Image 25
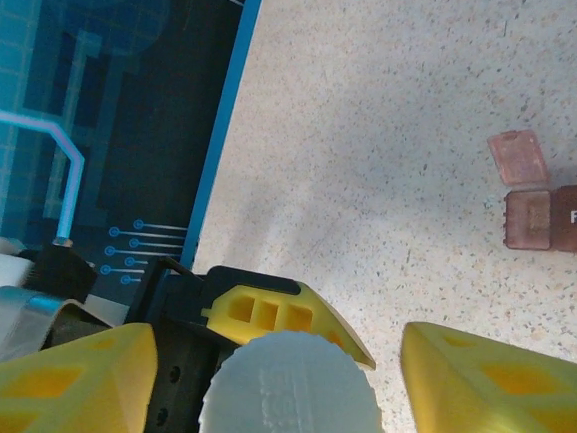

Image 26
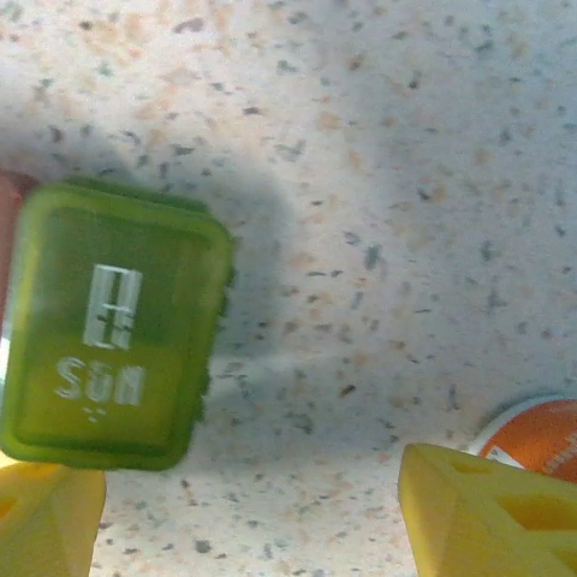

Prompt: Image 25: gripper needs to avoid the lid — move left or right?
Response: left

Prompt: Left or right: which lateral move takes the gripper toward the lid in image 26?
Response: left

